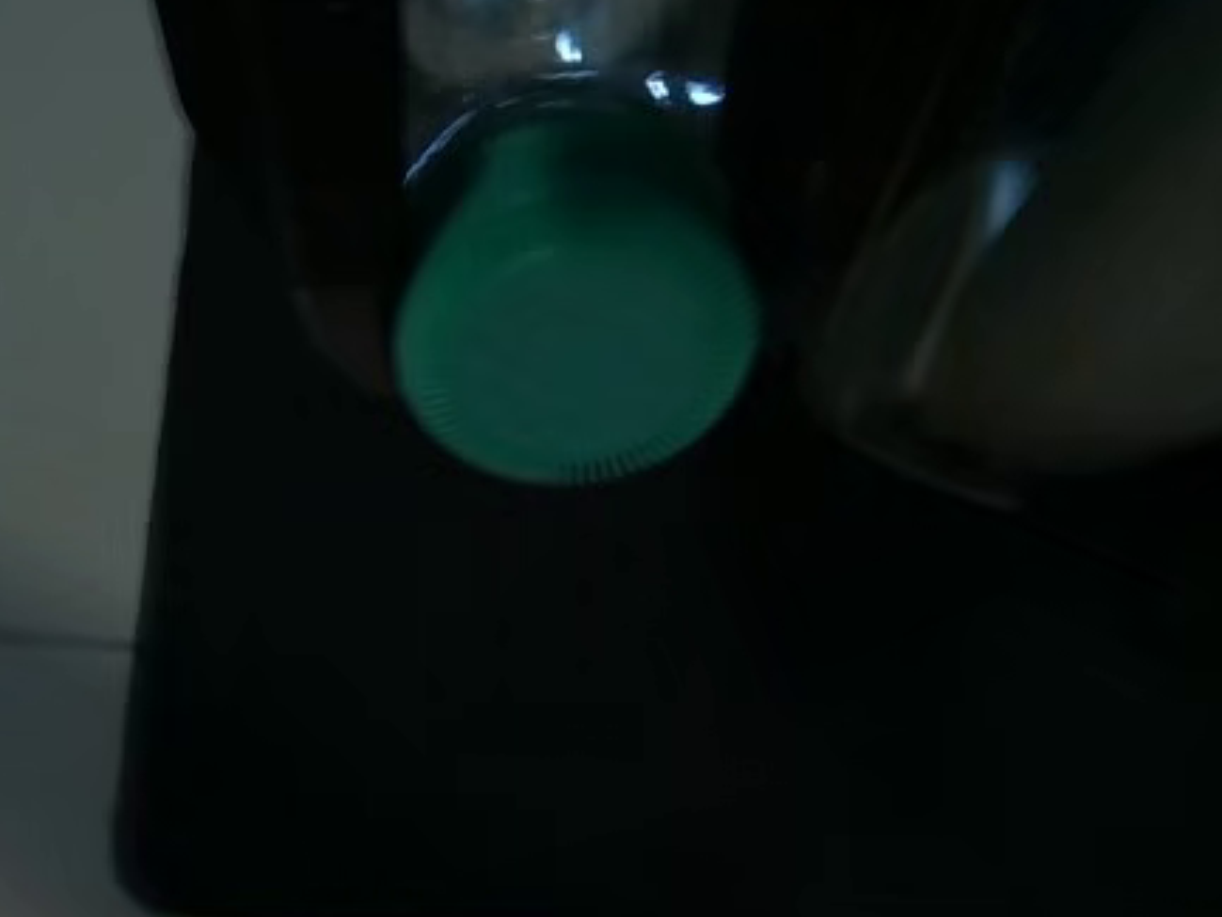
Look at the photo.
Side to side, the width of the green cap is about 2.5cm.
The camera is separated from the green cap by 8.2cm.
